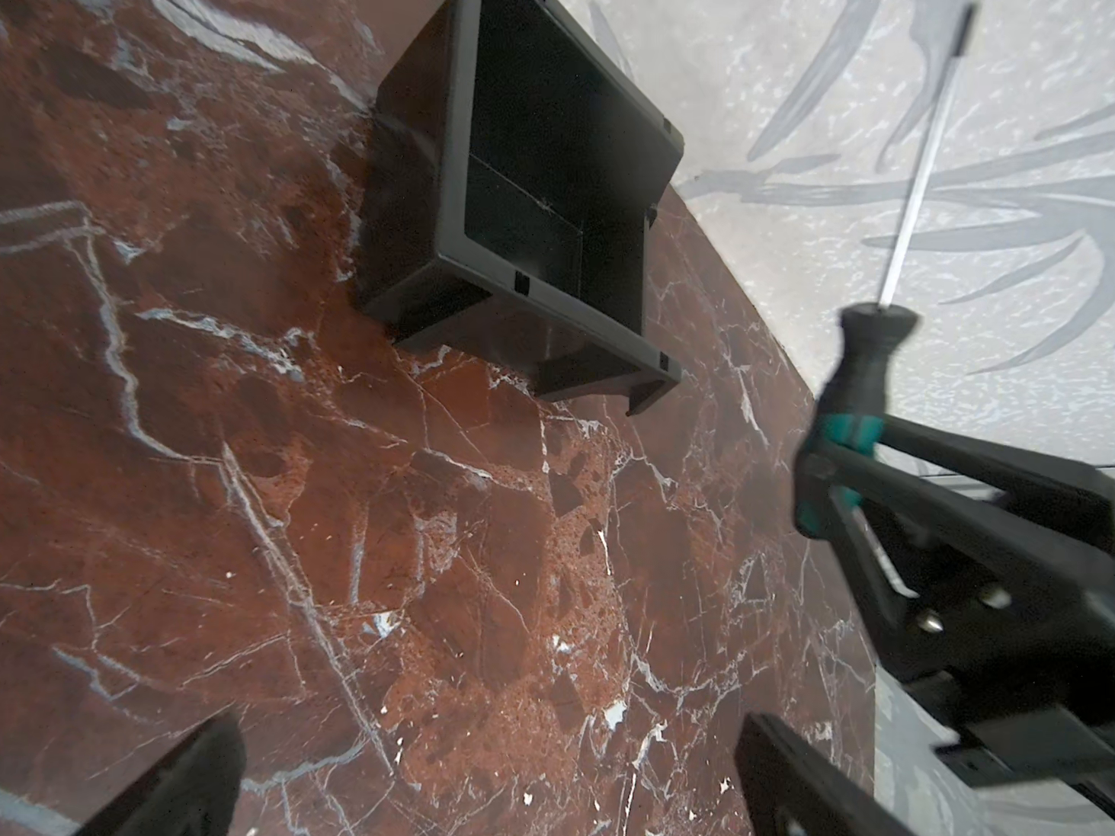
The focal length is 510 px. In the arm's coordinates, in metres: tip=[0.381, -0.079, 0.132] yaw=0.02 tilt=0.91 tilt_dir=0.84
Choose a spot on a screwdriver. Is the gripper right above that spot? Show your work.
Screwdriver: pixel (869, 356)
Spot straight below the gripper: (259, 649)
Gap right in the picture ≈ 0.142 m
Gap up in the picture ≈ 0.093 m
Picture right, in the arm's axes = (cos(yaw), sin(yaw)) = (cos(0.02), sin(0.02)) = (1.000, 0.020)
Picture up, in the arm's axes = (-sin(yaw), cos(yaw)) = (-0.020, 1.000)
Move = gap right × picture right + gap up × picture up = 0.142 × (1.000, 0.020) + 0.093 × (-0.020, 1.000) = (0.140, 0.096) m
New position = tip + move = (0.381, -0.079) + (0.140, 0.096) = (0.521, 0.017) m
Length of the move = √(0.140² + 0.096²) = 0.170 m
Lined up (within 0.02 m)? 0.170 ≥ 0.02, so no
